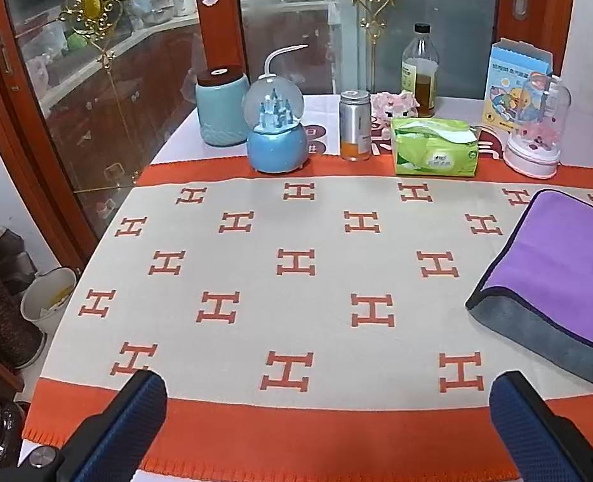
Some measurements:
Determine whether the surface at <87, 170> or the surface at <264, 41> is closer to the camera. the surface at <264, 41>
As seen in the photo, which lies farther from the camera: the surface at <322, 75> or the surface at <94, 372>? the surface at <322, 75>
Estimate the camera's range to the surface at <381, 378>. around 35.7 centimeters
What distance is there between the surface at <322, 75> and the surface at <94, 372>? around 82.4 centimeters
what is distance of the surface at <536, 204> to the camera around 52.3 centimeters
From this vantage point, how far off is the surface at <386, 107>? around 67.1 centimeters
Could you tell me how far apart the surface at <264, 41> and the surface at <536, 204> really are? around 70.2 centimeters
